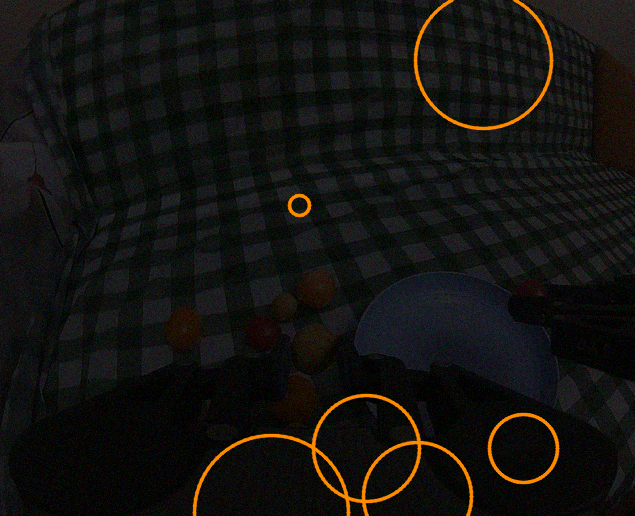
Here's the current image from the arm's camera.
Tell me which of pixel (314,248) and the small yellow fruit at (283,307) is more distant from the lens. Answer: Pixel (314,248) is further away.
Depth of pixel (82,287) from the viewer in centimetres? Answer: Approximately 30.9 centimeters.
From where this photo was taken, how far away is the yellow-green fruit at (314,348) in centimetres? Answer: Maybe 14.1 centimeters.
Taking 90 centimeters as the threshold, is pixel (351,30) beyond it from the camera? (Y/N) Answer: N
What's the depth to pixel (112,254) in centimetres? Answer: Pixel (112,254) sits about 36.8 centimeters away.
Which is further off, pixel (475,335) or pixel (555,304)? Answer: Pixel (475,335) is further away.
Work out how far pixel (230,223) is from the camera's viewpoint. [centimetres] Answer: 41.1 centimeters.
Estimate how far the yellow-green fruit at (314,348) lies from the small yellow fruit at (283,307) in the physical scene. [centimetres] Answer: Looks like 16.1 centimeters.
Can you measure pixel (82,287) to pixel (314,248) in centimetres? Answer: roughly 30.3 centimeters
